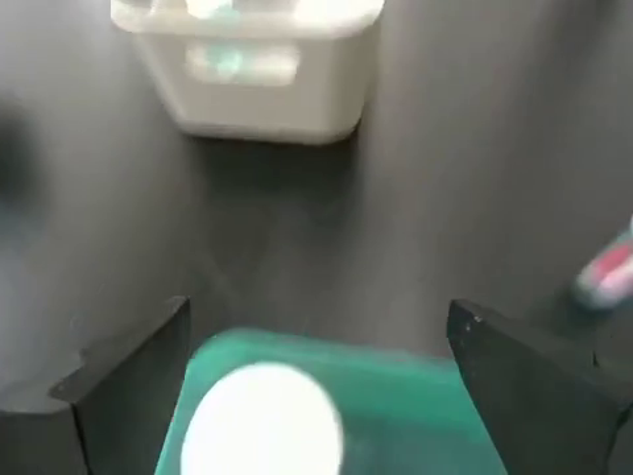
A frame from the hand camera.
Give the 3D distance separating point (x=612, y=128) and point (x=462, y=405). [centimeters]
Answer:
roughly 19.9 cm
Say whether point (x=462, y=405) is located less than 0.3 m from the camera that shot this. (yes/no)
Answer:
yes
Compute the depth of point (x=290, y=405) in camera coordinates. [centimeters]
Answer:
roughly 13.2 cm
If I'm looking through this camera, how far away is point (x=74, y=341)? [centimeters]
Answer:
roughly 21.0 cm
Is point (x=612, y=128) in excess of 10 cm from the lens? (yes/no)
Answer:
yes
